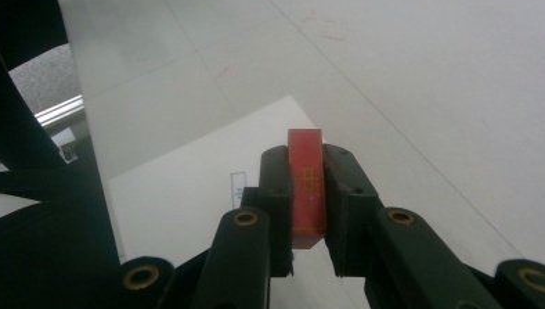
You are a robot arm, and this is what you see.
* **3D distance between the spot at pixel (90,280) and the spot at pixel (87,272):** 0.7 cm
* **can see the small red block:** Yes
